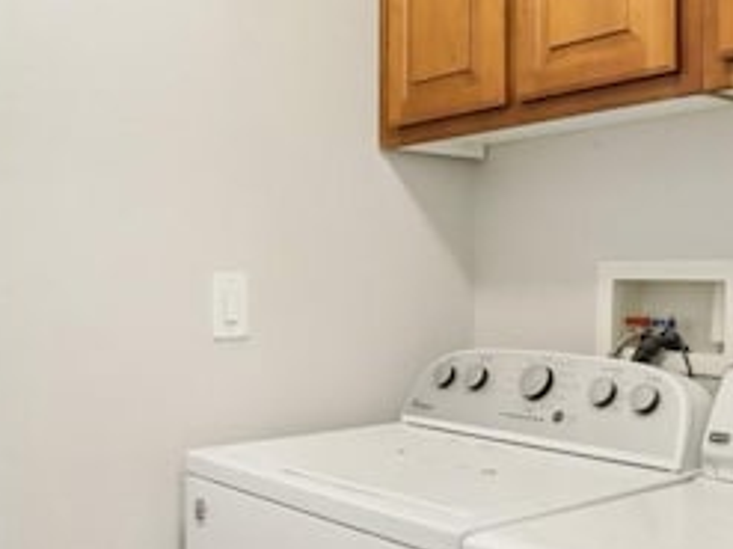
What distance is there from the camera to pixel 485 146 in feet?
6.91

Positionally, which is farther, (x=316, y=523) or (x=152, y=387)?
(x=152, y=387)

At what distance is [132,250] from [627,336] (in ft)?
3.17

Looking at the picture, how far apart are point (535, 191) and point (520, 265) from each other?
0.54 ft

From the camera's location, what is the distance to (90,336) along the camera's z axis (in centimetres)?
156

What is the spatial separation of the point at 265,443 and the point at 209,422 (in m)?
0.11

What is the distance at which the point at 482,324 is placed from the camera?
2.13 m

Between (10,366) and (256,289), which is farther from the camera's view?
(256,289)

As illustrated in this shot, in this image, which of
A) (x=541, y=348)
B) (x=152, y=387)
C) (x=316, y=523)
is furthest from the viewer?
(x=541, y=348)

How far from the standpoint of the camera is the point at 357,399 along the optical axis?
1.93 metres

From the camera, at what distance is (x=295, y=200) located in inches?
72.0

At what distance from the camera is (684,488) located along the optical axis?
1.39 m

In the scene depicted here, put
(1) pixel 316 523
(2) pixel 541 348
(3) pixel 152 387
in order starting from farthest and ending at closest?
(2) pixel 541 348 > (3) pixel 152 387 > (1) pixel 316 523

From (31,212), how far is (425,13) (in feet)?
2.80

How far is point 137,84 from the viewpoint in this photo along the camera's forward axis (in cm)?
162

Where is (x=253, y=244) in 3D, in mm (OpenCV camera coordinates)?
(-218, -56, 1772)

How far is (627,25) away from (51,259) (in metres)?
1.00

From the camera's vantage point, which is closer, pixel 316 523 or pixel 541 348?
pixel 316 523

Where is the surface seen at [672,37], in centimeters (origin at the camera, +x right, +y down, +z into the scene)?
(46, -36, 141)

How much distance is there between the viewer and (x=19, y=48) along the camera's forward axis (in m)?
1.48

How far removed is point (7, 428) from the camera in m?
1.47

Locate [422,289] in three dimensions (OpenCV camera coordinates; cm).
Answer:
(12, 3, 205)

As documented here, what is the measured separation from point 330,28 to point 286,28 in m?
0.11
